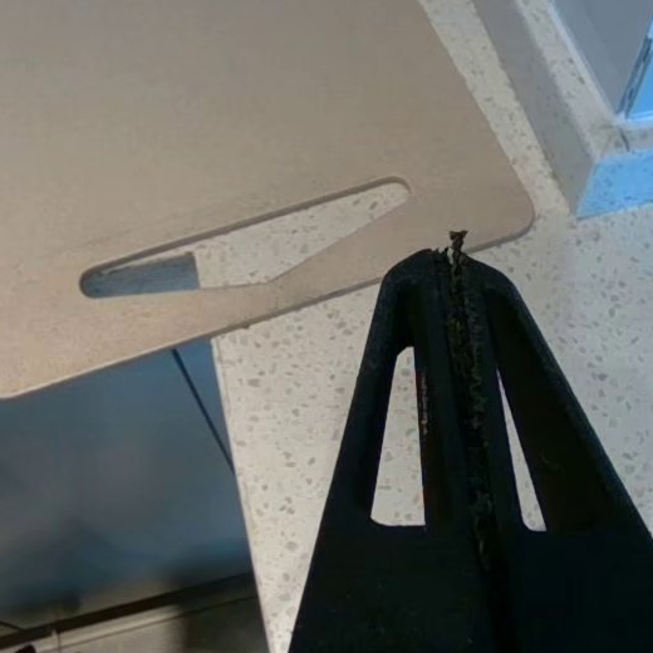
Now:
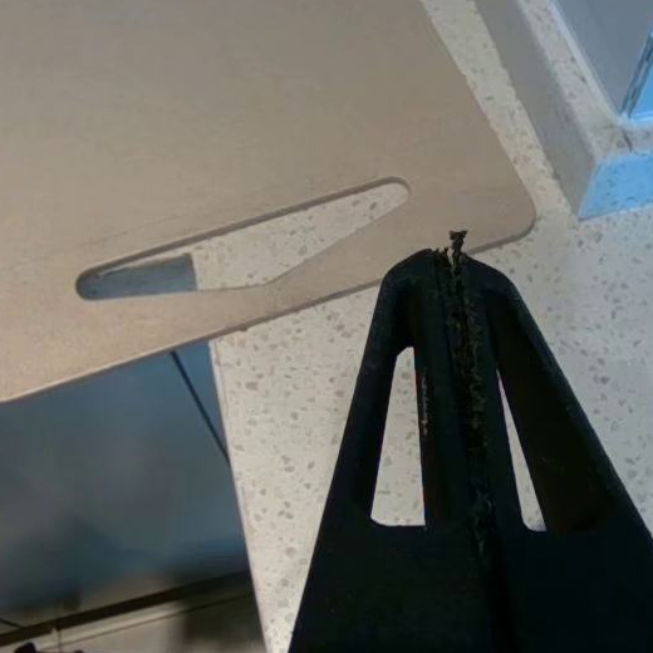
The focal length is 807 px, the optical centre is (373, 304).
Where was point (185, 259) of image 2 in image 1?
[187, 258]
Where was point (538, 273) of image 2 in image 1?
[536, 271]
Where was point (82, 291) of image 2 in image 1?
[85, 290]
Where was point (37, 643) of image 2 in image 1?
[37, 646]
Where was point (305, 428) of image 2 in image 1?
[307, 424]
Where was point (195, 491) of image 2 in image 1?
[196, 492]
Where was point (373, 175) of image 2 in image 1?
[374, 175]
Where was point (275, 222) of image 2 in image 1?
[277, 222]
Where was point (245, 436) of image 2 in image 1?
[247, 432]
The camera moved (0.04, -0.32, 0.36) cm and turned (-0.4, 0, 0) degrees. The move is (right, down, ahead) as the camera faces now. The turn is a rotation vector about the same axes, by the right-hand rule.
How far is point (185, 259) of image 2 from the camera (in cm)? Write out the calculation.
Match in image 1: (187, 258)
Lens distortion: small
Without the rotation = (187, 258) rotated by (0.4, 0, 0) degrees = (187, 252)
Parallax in y = 252 - 259 = -7 px, too small to triangulate
Estimated depth ≈ 35.5 cm
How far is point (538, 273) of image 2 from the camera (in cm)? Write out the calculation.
Match in image 1: (536, 271)
Lens distortion: small
Without the rotation = (536, 271) rotated by (0.4, 0, 0) degrees = (536, 265)
Parallax in y = 265 - 273 = -8 px, too small to triangulate
Estimated depth ≈ 35.0 cm
